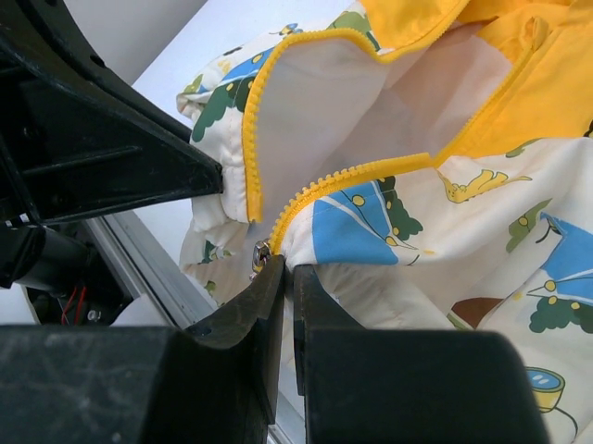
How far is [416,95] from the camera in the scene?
0.990ft

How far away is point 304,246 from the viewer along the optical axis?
0.138m

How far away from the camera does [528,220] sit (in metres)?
0.214

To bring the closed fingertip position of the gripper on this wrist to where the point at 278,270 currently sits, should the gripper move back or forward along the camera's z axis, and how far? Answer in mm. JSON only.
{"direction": "back", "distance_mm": 24}

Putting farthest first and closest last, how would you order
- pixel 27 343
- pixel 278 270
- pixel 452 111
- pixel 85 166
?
1. pixel 452 111
2. pixel 85 166
3. pixel 278 270
4. pixel 27 343

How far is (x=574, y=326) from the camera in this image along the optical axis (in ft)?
0.665

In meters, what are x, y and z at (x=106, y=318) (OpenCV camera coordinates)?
(-0.205, 0.102, 0.371)

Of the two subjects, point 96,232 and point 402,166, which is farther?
point 96,232

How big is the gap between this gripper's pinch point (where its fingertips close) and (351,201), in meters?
0.037

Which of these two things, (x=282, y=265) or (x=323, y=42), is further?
(x=323, y=42)

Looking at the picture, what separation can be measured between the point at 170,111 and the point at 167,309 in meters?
0.286

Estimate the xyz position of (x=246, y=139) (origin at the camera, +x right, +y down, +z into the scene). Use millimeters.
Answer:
(-24, -33, 151)

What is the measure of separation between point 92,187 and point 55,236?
10.87 inches

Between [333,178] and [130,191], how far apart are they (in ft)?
0.301

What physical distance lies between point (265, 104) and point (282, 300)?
0.096m

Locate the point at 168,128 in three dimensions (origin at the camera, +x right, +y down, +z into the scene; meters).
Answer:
(-0.063, -0.042, 0.167)

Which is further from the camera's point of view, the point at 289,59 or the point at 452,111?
the point at 452,111

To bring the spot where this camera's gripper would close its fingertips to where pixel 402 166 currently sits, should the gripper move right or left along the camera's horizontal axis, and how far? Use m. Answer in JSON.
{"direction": "right", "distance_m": 0.051}

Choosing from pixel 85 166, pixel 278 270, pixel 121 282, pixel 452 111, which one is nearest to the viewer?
pixel 278 270

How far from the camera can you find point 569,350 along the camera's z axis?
0.655ft

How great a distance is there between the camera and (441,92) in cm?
30.2

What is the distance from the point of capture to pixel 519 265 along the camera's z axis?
0.222m

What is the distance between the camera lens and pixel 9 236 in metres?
0.325

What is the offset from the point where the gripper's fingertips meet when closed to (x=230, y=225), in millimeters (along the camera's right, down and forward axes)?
(-30, -16, 25)

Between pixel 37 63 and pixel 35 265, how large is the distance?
0.939ft

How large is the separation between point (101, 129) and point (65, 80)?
0.023 metres

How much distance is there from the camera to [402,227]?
0.544 feet
